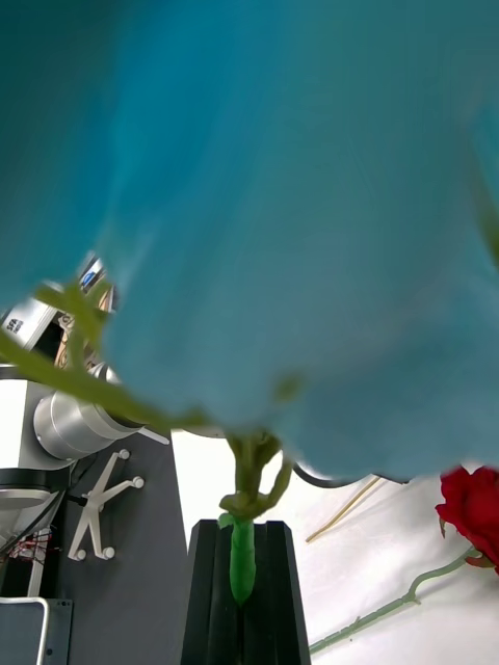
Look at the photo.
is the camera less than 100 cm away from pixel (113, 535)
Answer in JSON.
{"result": false}
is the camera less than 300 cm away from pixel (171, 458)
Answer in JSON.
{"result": true}
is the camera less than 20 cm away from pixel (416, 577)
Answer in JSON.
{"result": false}
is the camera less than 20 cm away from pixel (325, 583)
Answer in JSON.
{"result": false}
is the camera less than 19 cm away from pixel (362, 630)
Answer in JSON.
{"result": false}
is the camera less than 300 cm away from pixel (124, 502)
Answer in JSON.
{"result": true}
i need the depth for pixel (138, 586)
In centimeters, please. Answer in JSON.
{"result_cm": 190}
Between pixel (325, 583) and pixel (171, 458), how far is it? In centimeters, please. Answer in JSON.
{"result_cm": 196}
